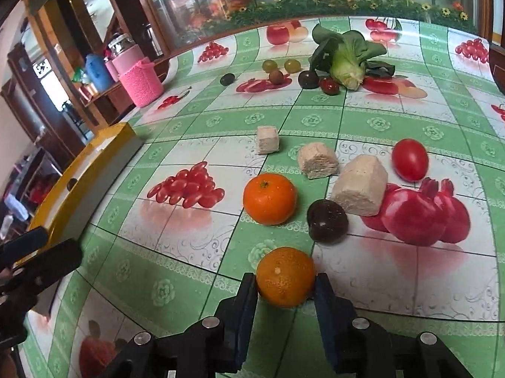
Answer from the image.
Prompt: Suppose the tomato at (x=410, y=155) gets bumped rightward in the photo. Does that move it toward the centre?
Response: no

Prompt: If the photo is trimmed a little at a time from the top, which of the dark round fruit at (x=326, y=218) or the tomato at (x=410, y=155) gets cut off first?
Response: the tomato

